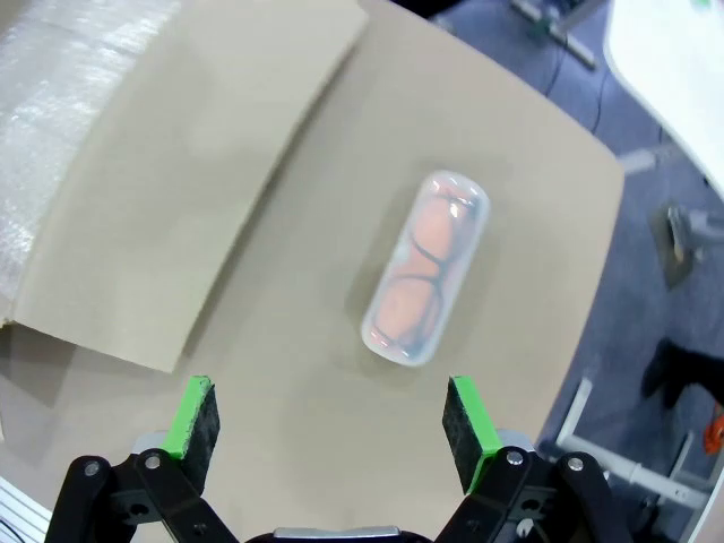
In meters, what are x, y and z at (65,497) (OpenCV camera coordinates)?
(-0.068, 0.050, 0.066)

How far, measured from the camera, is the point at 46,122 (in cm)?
25.9

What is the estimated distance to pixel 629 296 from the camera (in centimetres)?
144.2

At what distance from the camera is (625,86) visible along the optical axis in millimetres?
461

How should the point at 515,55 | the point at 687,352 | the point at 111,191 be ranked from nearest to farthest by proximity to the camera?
the point at 111,191 → the point at 515,55 → the point at 687,352

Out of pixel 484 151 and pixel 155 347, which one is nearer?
pixel 155 347

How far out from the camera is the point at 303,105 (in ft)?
0.959

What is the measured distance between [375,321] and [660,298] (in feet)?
5.765

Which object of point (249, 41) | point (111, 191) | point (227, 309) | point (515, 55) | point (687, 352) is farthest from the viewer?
point (687, 352)

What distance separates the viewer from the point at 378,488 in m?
0.326

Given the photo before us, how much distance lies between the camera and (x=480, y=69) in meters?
0.359

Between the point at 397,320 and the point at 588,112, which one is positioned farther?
the point at 588,112

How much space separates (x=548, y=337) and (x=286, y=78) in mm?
326

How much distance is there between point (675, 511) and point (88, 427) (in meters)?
2.553

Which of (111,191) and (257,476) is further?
(257,476)

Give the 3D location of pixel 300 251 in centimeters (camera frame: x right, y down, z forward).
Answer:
(-4.9, -2.1, 31.7)

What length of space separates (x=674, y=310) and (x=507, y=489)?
201.9cm

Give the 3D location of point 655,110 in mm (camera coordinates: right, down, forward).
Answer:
(432, -249, 457)

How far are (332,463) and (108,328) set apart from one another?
206 millimetres

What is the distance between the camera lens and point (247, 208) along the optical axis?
283 millimetres

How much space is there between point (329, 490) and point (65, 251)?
0.899ft

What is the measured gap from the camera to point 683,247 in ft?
4.976

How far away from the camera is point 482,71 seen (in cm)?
35.9
